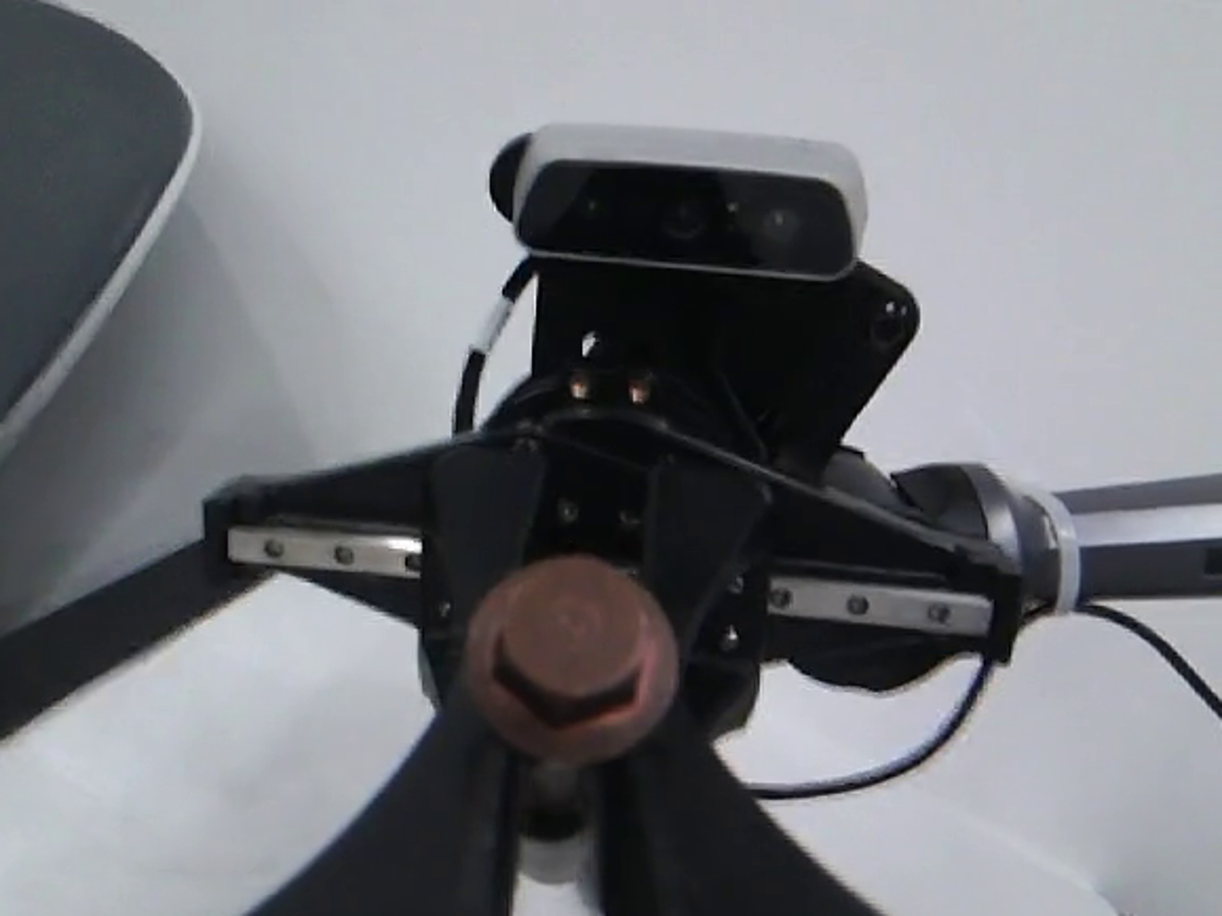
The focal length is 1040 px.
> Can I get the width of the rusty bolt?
It's about 0.019 m across.
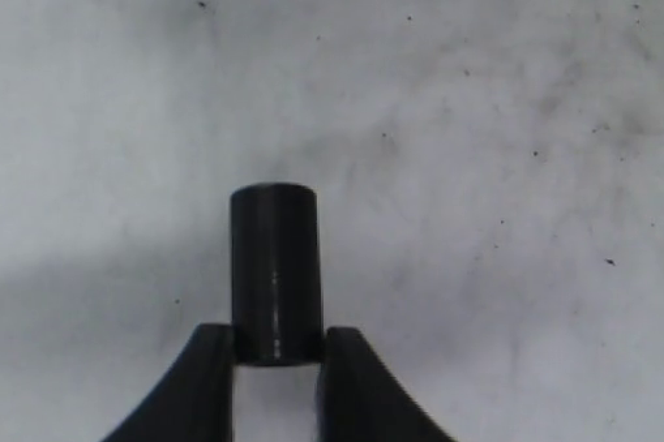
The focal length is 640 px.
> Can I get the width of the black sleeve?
It's about 0.017 m across.
